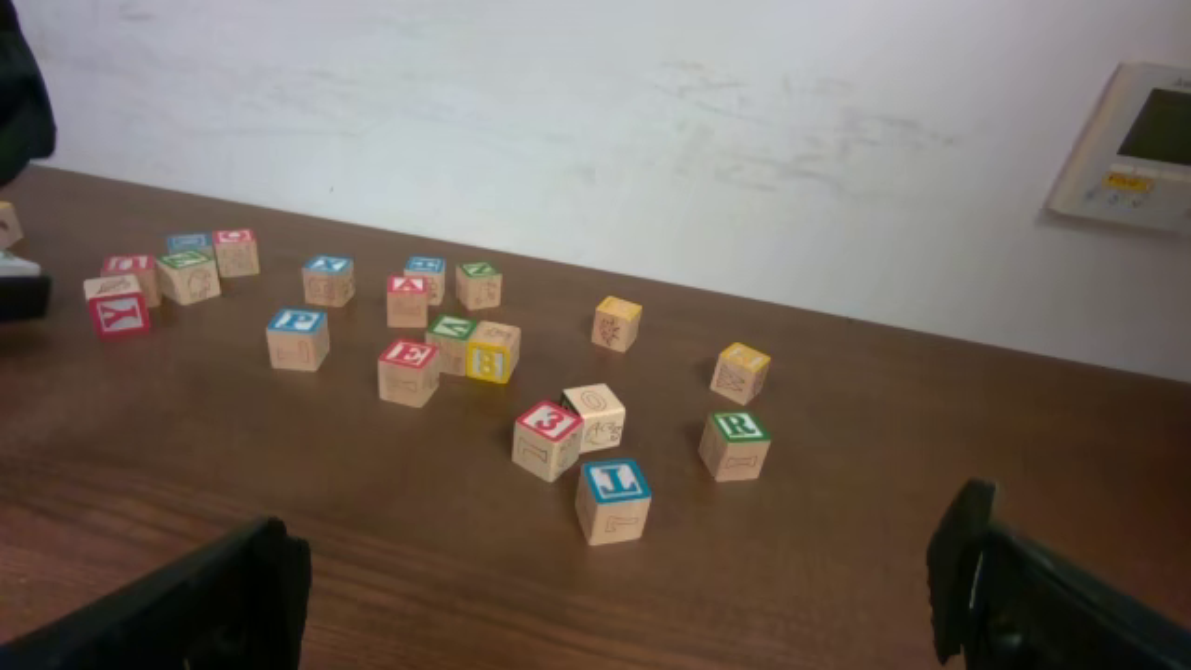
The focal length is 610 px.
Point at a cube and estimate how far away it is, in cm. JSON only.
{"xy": [615, 495], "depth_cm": 30.5}
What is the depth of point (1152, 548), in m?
0.375
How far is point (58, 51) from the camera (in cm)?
60.8
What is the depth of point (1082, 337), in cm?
58.3
